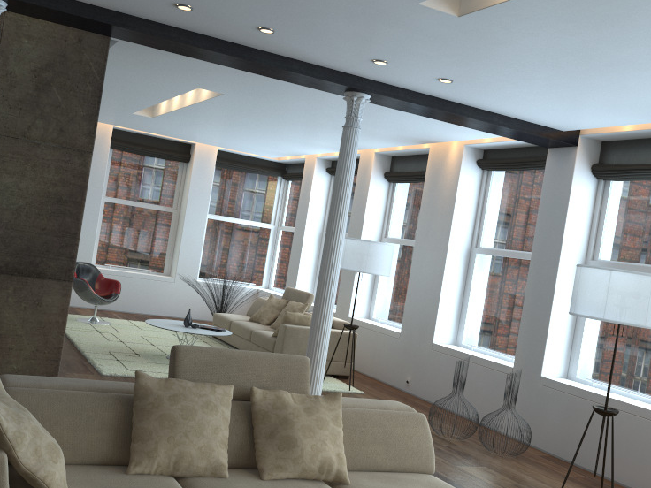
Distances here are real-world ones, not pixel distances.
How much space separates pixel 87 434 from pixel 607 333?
5.30 m

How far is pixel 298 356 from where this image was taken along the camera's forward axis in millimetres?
4301

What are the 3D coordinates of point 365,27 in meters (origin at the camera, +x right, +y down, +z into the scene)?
(0.26, -1.39, 5.08)

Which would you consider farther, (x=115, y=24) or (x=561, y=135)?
(x=561, y=135)

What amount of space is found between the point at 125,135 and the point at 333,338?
18.6 feet

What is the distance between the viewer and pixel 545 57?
515 cm

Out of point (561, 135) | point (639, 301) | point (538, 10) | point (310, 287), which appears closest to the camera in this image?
point (538, 10)

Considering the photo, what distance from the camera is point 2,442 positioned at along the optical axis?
2950mm

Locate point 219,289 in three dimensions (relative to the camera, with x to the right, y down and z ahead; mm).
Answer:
(-1851, 797, 13649)

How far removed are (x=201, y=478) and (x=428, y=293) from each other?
6021mm

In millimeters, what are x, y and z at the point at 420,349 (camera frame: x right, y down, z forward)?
(1125, 1255, 9349)

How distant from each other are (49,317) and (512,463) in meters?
4.00

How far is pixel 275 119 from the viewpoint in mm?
9403

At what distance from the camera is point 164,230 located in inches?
531

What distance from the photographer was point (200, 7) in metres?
5.16

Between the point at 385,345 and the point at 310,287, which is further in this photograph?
the point at 310,287

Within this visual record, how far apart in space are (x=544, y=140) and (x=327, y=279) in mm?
2584

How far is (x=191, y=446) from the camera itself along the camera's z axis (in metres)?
3.65

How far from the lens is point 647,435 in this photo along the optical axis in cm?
642

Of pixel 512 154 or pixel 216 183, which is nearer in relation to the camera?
pixel 512 154

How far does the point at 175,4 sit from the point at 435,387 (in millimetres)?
5469

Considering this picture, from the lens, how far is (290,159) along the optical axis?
44.4 ft

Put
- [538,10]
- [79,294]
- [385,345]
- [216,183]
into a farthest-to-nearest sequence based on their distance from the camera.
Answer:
[216,183], [79,294], [385,345], [538,10]
